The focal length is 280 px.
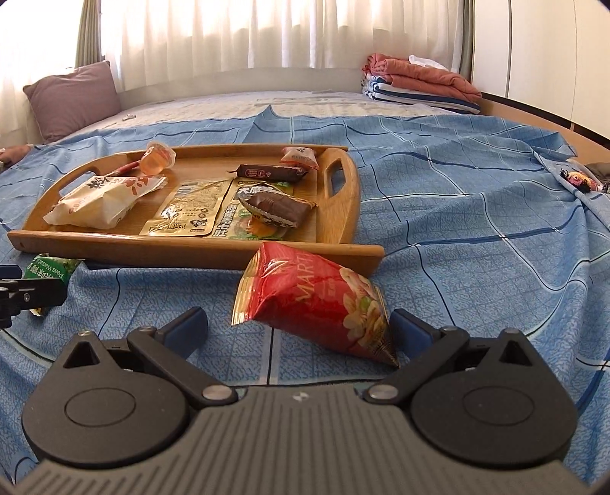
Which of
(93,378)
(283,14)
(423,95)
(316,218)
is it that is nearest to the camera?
(93,378)

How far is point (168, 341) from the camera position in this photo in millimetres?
90

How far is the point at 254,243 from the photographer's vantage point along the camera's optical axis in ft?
0.57

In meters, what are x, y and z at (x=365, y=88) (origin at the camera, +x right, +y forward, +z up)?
(0.345, 1.365, 0.844)

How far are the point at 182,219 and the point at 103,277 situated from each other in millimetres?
85

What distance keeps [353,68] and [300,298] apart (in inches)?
65.45

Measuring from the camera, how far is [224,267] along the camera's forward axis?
17.8 cm

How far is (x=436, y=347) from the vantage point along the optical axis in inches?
2.90

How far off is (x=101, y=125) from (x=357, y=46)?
140.6cm

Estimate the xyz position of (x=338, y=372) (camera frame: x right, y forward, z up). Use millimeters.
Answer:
(17, 125, -62)

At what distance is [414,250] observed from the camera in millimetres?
200

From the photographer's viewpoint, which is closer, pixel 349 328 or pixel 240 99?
pixel 349 328

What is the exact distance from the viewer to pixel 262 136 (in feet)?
1.65

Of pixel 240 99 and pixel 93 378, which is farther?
pixel 240 99

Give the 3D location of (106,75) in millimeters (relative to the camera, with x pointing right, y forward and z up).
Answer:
(-1194, 1198, 1022)

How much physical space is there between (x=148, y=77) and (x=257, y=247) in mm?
1811

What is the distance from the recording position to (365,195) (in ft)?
0.97

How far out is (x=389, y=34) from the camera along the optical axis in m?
1.26

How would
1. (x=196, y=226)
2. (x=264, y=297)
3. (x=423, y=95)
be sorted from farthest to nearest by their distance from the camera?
(x=423, y=95)
(x=196, y=226)
(x=264, y=297)

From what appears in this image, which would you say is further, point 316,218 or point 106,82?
point 106,82

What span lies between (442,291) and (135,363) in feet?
0.57

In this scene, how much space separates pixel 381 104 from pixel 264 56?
30.32 inches

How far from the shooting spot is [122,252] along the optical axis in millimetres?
178
